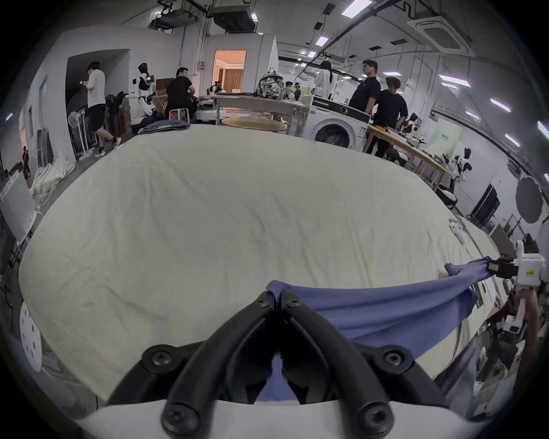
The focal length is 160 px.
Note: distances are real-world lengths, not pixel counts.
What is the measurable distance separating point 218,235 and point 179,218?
9.2cm

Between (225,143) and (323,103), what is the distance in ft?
3.506

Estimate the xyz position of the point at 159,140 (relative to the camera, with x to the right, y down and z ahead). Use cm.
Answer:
(-51.5, -35.5, 55.2)

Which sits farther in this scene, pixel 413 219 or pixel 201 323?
pixel 413 219

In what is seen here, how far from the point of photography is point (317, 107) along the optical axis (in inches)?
45.66

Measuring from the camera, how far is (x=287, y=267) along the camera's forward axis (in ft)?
0.882

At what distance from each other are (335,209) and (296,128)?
1.392 m

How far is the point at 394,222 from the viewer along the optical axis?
42.9cm

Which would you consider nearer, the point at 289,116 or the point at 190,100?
the point at 289,116

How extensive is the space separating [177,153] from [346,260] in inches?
24.15

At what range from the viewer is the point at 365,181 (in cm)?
59.8

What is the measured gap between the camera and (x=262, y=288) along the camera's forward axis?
0.233m

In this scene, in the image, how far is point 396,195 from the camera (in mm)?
580

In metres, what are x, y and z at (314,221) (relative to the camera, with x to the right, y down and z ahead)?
(0.090, 0.004, 0.364)

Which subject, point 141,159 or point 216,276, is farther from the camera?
point 141,159

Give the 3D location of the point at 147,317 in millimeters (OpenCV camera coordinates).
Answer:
(-178, 136, 153)

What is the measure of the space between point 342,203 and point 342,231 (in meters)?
0.112

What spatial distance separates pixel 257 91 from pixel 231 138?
43.34 inches

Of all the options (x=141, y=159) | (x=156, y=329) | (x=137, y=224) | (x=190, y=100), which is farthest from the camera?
(x=190, y=100)

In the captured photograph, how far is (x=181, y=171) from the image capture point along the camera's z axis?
1.317 ft

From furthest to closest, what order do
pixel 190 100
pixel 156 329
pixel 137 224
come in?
pixel 190 100 → pixel 137 224 → pixel 156 329

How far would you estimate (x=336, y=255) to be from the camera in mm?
307

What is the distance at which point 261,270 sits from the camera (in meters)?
0.255
